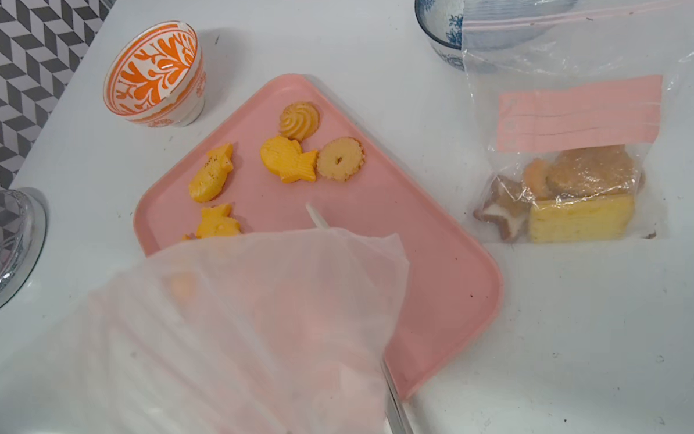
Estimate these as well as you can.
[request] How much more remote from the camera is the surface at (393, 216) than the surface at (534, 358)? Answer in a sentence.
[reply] The front-to-back separation from the surface at (534, 358) back to the surface at (393, 216) is 6 cm.
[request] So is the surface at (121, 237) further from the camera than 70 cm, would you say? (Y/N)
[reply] N.
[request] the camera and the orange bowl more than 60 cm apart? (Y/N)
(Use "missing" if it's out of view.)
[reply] N.
